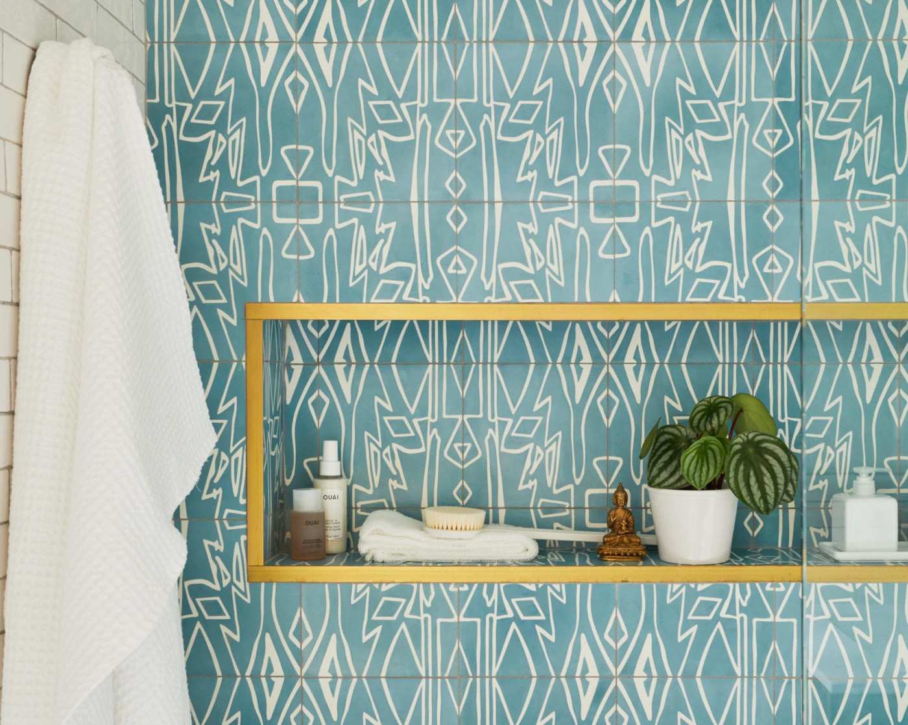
Query: How wide does the white ceramic planter at 694,524 measure? Report lengths in feet.
Result: It's about 0.3 feet across.
Query: What's the distance from my viewpoint to the seated buddha figurine at 621,533? Report lengths in feet.
Result: 5.7 feet.
Query: Figure out the length of the ouai pump bottle at 333,497. Report lengths in feet.
Result: Around 0.5 feet long.
Query: Find the distance between the bath brush at 477,519 and the camera. Report lengths in feet.
Result: Approximately 5.7 feet.
Query: What's the span of the seated buddha figurine at 621,533 along its longest direction? Report lengths in feet.
Result: I make the seated buddha figurine at 621,533 about 0.3 feet.
